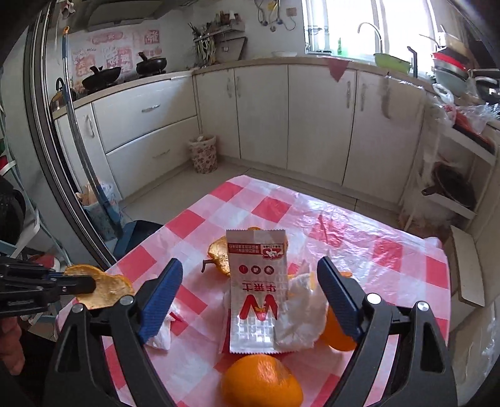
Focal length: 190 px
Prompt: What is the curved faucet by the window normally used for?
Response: It is used to run water into the sink for washing things.

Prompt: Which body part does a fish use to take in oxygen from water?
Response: A fish uses its gills to take in oxygen.

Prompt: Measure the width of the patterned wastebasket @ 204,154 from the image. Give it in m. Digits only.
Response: 0.198

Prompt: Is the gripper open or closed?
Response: The gripper is open, with its two jaws spread apart.

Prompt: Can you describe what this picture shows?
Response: A gripper with blue-tipped jaws reaches over a pink and white checked tablecloth holding a small packet, orange fruit and other items, in a kitchen with white cabinets.

